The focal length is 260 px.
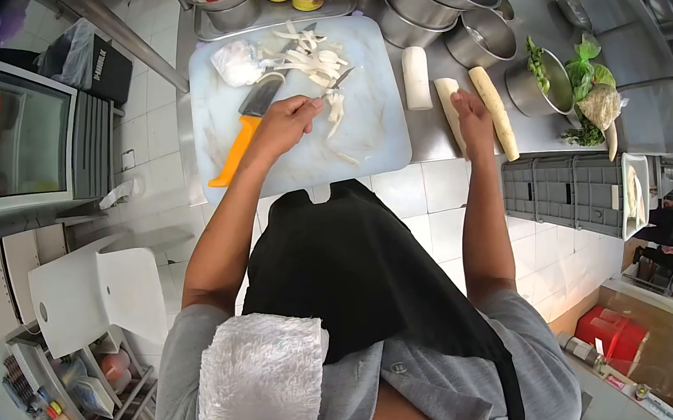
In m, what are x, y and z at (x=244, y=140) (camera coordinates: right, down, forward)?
(-0.153, -0.118, 0.413)

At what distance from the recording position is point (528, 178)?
1.17 m

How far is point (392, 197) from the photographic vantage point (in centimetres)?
138.8

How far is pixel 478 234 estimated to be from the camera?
1.176 ft

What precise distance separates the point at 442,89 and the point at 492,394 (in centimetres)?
52.0

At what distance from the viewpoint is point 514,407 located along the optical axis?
0.12 m

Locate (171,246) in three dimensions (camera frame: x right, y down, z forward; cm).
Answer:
(-89.8, 18.1, 121.7)

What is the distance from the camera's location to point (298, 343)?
154mm

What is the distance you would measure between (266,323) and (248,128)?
349mm

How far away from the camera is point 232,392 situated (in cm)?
11.1

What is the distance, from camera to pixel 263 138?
345mm

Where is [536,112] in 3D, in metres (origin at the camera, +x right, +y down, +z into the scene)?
(0.534, -0.276, 0.522)

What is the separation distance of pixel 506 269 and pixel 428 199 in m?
1.04

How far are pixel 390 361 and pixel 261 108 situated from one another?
1.395ft

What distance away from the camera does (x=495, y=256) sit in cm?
34.1

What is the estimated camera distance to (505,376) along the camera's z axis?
0.15 metres
